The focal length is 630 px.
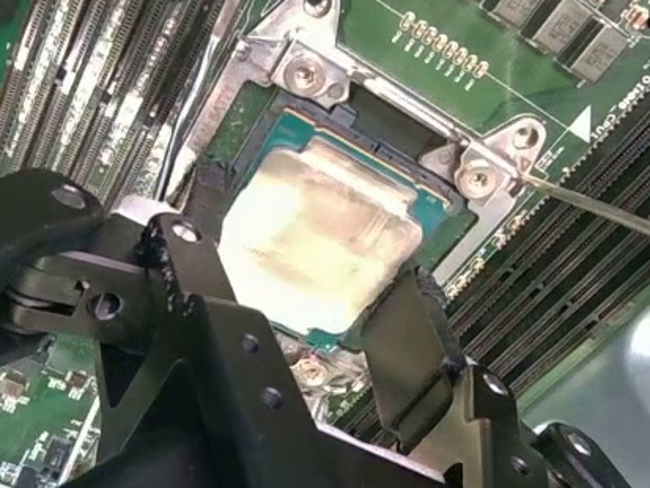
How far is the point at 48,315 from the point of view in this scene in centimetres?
9.3

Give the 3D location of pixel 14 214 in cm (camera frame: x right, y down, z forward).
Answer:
(-4.6, -0.4, 8.9)

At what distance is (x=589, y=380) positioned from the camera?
0.181 m

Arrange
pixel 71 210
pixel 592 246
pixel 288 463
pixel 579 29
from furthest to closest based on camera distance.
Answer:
pixel 592 246
pixel 579 29
pixel 71 210
pixel 288 463

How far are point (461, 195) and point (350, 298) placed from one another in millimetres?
37

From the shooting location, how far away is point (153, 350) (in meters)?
0.098

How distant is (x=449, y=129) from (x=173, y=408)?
0.084 meters

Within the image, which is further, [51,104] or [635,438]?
[635,438]

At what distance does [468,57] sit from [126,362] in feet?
0.305

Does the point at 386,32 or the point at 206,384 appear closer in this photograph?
the point at 206,384

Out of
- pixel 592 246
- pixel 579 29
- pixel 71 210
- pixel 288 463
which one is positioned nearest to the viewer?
pixel 288 463

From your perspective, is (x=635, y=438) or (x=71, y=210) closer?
(x=71, y=210)

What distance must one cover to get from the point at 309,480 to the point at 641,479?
121mm

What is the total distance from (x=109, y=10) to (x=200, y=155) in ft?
0.117

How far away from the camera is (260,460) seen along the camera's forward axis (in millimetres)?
66

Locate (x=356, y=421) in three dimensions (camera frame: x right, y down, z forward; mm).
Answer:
(10, 55, 193)

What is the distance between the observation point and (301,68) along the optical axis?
0.131m

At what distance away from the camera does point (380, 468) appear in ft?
0.283

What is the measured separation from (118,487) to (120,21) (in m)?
0.099

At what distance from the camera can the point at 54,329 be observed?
0.094 m

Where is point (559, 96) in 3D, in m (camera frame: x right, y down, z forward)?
(0.051, -0.032, 0.143)

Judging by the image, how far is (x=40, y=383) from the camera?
18.0cm

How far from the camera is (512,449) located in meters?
0.097
